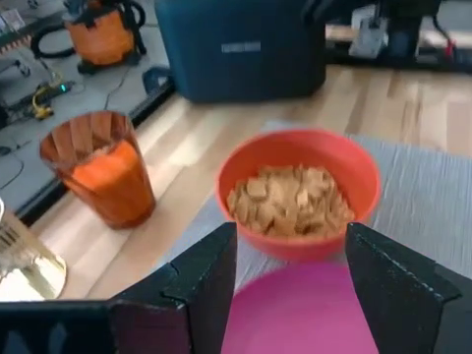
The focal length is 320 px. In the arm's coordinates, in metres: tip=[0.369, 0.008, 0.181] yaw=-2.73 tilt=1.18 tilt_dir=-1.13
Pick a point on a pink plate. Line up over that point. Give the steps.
Pink plate: pixel (296, 315)
Where the gripper would land: below the image
Gap right in the image ≈ 0.004 m
Gap up in the image ≈ 0.055 m
Image right, in the arm's axes = (cos(yaw), sin(yaw)) = (cos(-2.73), sin(-2.73)) = (-0.916, -0.400)
Image up, in the arm's axes = (-sin(yaw), cos(yaw)) = (0.400, -0.916)
Move = gap right · image right + gap up · image up = 0.004 · (-0.916, -0.400) + 0.055 · (0.400, -0.916) = (0.018, -0.052) m
New position = tip + move = (0.369, 0.008) + (0.018, -0.052) = (0.387, -0.044) m
Distance to move = √(0.018² + (-0.052)²) = 0.055 m
Lined up before moving (within 0.02 m)? 0.055 ≥ 0.02, so no
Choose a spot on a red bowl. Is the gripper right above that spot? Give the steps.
Red bowl: pixel (287, 147)
Where the gripper would land: below the image
Gap right in the image ≈ 0.007 m
Gap up in the image ≈ 0.222 m
Image right, in the arm's axes = (cos(yaw), sin(yaw)) = (cos(-2.73), sin(-2.73)) = (-0.916, -0.400)
Image up, in the arm's axes = (-sin(yaw), cos(yaw)) = (0.400, -0.916)
Move = gap right · image right + gap up · image up = 0.007 · (-0.916, -0.400) + 0.222 · (0.400, -0.916) = (0.082, -0.206) m
New position = tip + move = (0.369, 0.008) + (0.082, -0.206) = (0.451, -0.198) m
Distance to move = √(0.082² + (-0.206)²) = 0.222 m
Lined up (within 0.02 m)? 0.222 ≥ 0.02, so no
